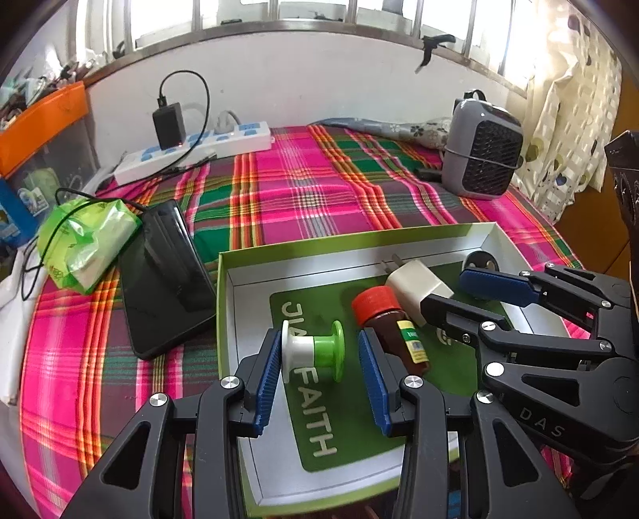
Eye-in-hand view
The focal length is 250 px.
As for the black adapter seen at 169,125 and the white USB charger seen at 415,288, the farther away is the black adapter.
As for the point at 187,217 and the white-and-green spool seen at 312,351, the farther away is the point at 187,217.
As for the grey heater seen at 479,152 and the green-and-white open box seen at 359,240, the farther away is the grey heater.
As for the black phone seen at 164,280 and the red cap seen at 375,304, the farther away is the black phone.
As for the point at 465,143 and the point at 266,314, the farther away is the point at 465,143.
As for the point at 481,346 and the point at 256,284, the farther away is the point at 256,284.
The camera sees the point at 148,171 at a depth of 275 mm.
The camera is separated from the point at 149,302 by 149 mm.
